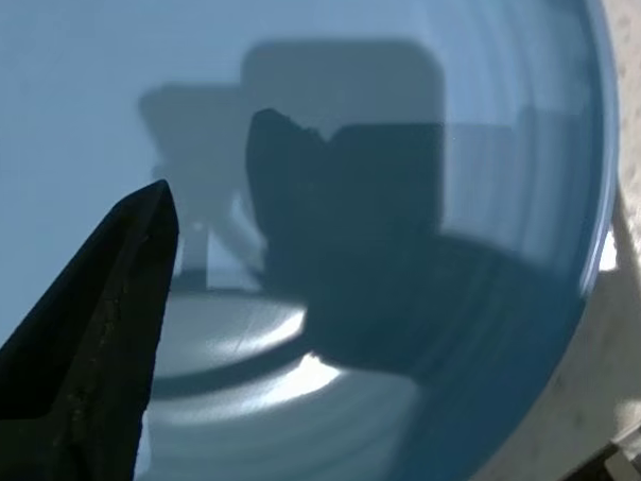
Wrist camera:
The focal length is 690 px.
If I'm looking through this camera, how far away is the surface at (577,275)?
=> In this image, the depth of the surface at (577,275) is roughly 14.9 centimetres.
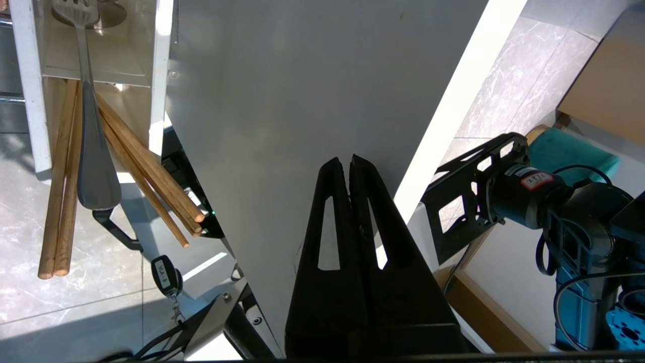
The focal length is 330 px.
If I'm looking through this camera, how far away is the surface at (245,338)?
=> In this image, the depth of the surface at (245,338) is roughly 37.6 centimetres.
